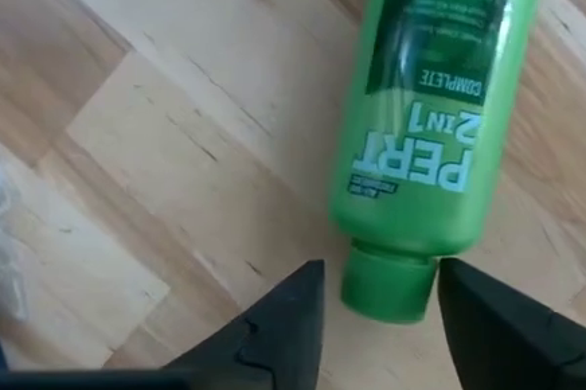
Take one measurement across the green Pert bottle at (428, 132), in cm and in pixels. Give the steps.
Physical size ≈ 3.6 cm
Edges: (346, 116), (502, 147)
Size in pixels = sqrt((502 - 346)^2 + (147 - 116)^2) = 159 px
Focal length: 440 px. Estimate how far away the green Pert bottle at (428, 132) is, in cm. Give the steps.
Depth = focal length * physical size / size in pixels = 440 * 3.6 / 159 = 10.0 cm
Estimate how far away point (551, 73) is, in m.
0.118
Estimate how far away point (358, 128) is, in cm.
9.8
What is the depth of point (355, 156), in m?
0.097
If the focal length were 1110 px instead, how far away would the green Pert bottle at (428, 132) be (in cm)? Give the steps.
Depth = focal length * physical size / size in pixels = 1110 * 3.6 / 159 = 25.1 cm
